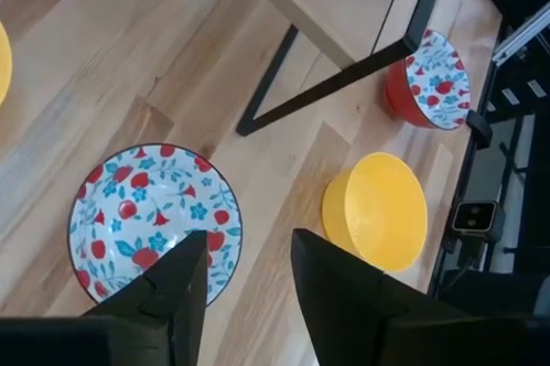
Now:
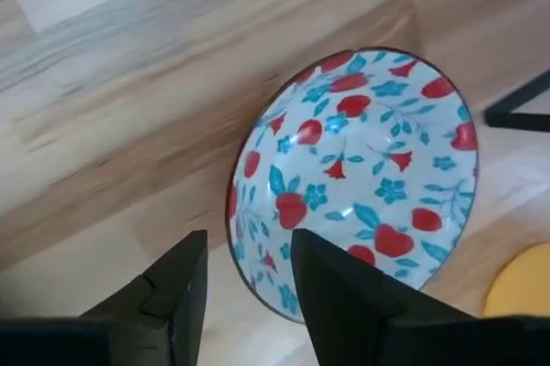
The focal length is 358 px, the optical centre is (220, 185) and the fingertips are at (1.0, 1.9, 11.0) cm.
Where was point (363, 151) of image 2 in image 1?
[167, 199]
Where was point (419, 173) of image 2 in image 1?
[202, 193]
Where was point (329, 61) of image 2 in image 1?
[91, 176]
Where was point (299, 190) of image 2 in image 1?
[144, 244]
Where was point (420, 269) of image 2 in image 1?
[233, 247]
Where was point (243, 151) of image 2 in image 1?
[71, 251]
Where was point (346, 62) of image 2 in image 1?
[103, 170]
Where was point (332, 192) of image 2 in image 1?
[166, 233]
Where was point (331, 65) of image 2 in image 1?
[94, 178]
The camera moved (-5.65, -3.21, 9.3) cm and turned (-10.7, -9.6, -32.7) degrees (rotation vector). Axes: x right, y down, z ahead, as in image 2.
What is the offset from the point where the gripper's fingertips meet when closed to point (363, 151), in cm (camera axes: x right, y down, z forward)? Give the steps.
In image 1: (167, 199)
Lens distortion: small
With the camera's turn undone = (167, 199) rotated by (10.7, 9.6, 32.7) degrees = (244, 121)
Shift in x = 244 − 363 = -119 px
Pixels from centre = 244 − 220 = 24 px
Depth = (focal length × move right − pixels from centre × move ahead) / shift = (358 × (-5.65) − 24 × 9.3) / (-119) = (-2022.7 − 223.2) / (-119) = -2245.9 / (-119) = 18.9 cm
Right of the camera = (x − centre x) × depth / focal length = (363 − 220) × 18.9 / 358 = 7.5 cm
Down from the camera = (y − centre y) × depth / focal length = (151 − 185) × 18.9 / 358 = -1.8 cm
From the fingertips = (right, down, depth) − fingertips = (7.5, -1.8, 18.9) − (1.0, 1.9, 11.0) = (6.5, -3.7, 7.9) cm
Between the fingers? no
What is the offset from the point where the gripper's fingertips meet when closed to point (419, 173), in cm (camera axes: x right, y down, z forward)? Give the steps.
In image 1: (202, 193)
Lens distortion: small
With the camera's turn undone = (202, 193) rotated by (10.7, 9.6, 32.7) degrees = (277, 135)
Shift in x = 277 − 419 = -142 px
Pixels from centre = 277 − 220 = 57 px
Depth = (focal length × move right − pixels from centre × move ahead) / shift = (358 × (-5.65) − 57 × 9.3) / (-142) = (-2022.7 − 530.1) / (-142) = -2552.8 / (-142) = 18.0 cm
Right of the camera = (x − centre x) × depth / focal length = (419 − 220) × 18.0 / 358 = 10.0 cm
Down from the camera = (y − centre y) × depth / focal length = (173 − 185) × 18.0 / 358 = -0.6 cm
From the fingertips = (right, down, depth) − fingertips = (10.0, -0.6, 18.0) − (1.0, 1.9, 11.0) = (9.0, -2.5, 7.0) cm
Between the fingers? no
